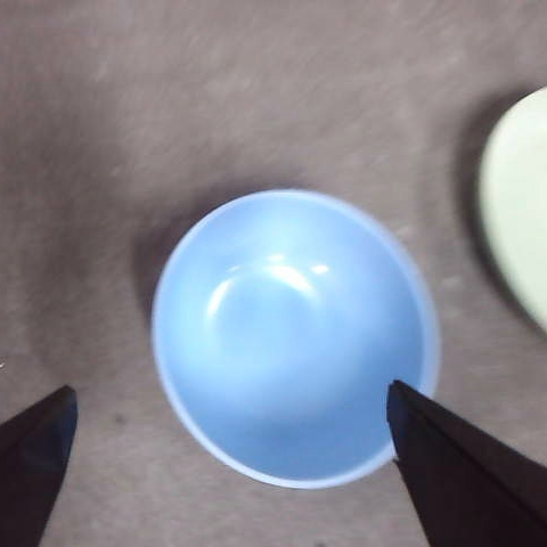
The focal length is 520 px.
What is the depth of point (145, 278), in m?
0.284
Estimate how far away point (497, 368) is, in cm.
32.4
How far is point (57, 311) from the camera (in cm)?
26.9
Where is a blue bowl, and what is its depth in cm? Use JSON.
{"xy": [294, 335], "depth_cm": 28.4}
